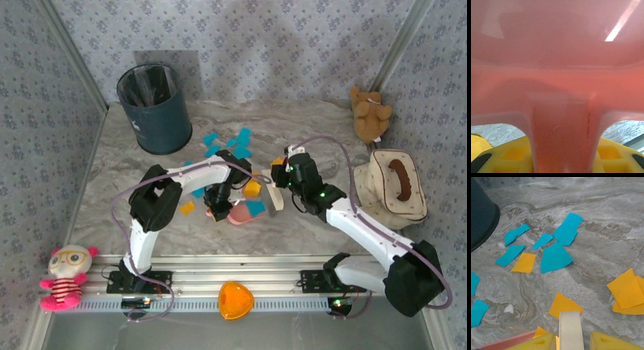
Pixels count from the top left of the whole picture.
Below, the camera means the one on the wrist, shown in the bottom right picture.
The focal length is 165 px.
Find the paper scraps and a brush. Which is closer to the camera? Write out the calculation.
Paper scraps: pixel (555, 257), depth ≈ 34.2 cm
Brush: pixel (570, 330), depth ≈ 16.0 cm
Compare the depths: 16.0 < 34.2
Answer: brush
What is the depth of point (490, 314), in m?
0.32
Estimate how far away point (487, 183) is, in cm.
55.1
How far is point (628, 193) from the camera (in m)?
0.38
